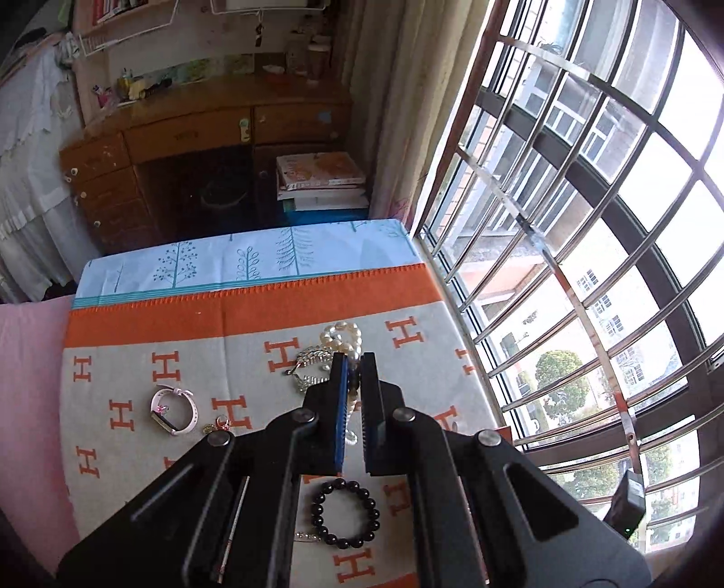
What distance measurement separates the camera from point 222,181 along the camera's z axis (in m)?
1.029

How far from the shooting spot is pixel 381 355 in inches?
15.39

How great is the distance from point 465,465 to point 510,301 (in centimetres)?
73.9

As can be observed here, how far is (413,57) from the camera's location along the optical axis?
45.7 cm

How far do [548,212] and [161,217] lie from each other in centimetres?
144.4

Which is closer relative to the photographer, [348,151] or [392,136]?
[392,136]

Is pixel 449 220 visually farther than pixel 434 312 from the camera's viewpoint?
Yes

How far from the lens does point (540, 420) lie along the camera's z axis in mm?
566

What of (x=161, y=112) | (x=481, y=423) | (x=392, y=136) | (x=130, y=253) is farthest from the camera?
(x=161, y=112)

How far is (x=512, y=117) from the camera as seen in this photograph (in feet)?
1.801

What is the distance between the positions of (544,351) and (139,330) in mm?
846

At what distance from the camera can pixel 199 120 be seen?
2.432 ft

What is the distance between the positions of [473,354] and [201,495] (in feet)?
2.917

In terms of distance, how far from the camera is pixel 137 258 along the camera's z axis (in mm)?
411

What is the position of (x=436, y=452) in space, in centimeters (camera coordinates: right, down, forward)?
(2.2, 4.6, 6.4)

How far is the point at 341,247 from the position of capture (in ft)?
1.642

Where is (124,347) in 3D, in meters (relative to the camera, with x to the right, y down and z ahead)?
(-0.361, 0.099, 0.315)

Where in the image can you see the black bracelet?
(344,511)

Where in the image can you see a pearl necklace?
(342, 337)
